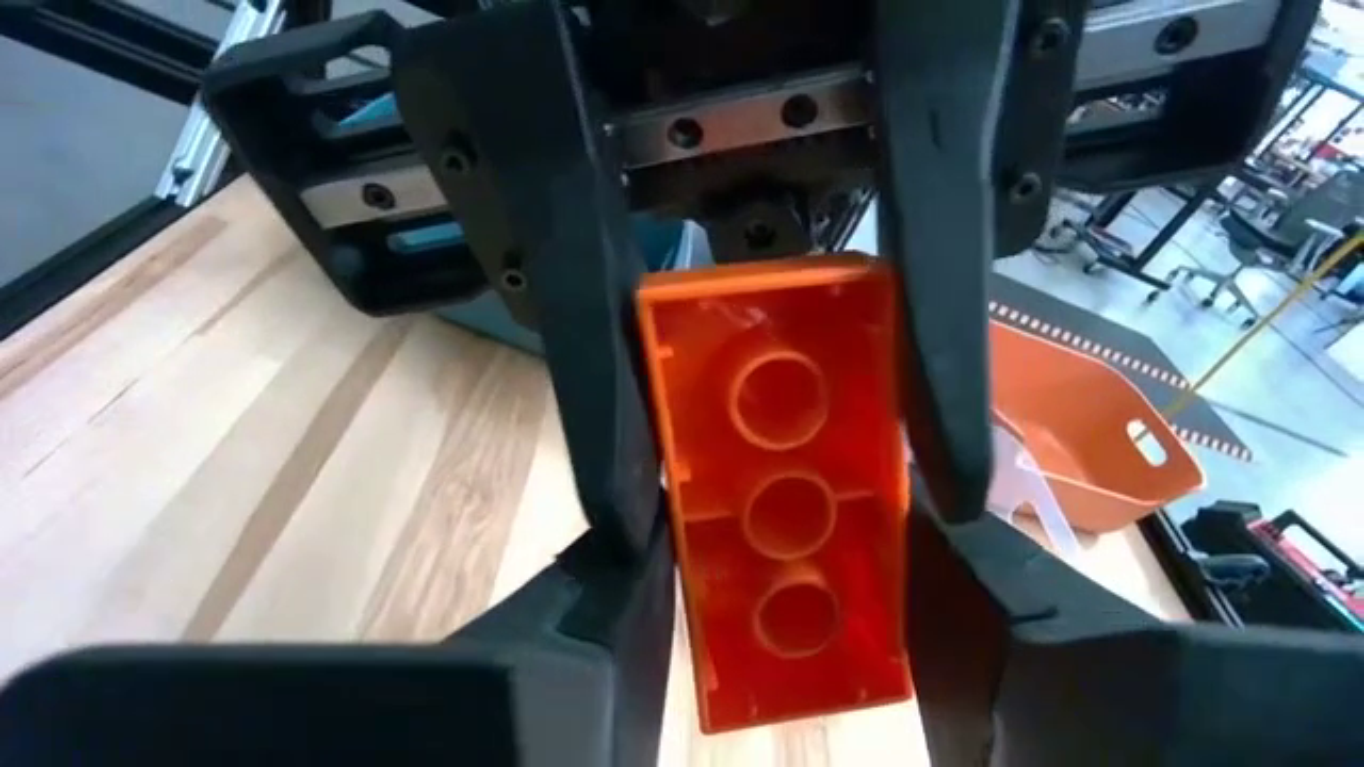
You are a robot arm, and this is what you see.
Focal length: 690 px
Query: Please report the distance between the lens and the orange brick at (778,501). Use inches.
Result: 3.6 inches
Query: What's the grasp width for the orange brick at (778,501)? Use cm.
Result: 3.1 centimeters
